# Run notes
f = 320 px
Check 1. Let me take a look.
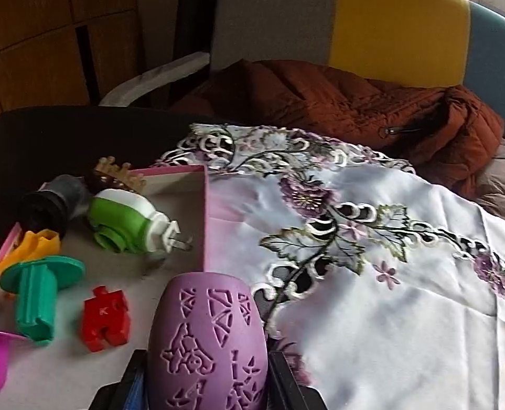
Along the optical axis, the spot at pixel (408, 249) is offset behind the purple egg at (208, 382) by 203 mm.
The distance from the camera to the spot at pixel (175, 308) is 102 mm.
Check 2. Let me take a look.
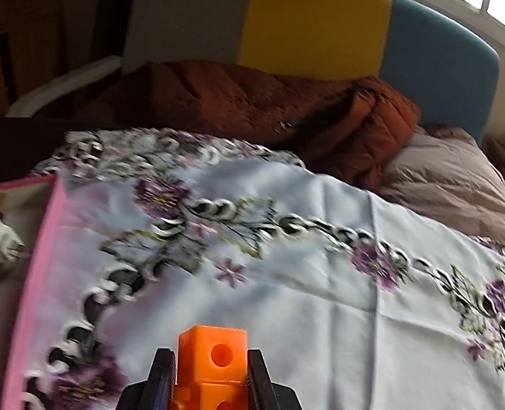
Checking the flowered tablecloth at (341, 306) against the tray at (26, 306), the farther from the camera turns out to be the flowered tablecloth.
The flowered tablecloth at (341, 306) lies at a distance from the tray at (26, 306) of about 247 mm.
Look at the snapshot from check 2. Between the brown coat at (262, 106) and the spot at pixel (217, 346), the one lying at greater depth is the brown coat at (262, 106).
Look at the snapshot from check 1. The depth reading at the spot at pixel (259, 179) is 357 mm.
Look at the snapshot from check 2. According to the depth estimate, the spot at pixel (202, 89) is 676 mm from the camera.
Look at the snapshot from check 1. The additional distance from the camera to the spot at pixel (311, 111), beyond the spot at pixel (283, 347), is 408 mm.
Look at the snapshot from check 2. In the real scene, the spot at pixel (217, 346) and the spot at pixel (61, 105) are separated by 1088 mm, point to point.
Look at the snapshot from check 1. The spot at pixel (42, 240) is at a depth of 234 mm.
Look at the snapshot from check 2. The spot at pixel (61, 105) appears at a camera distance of 910 mm.
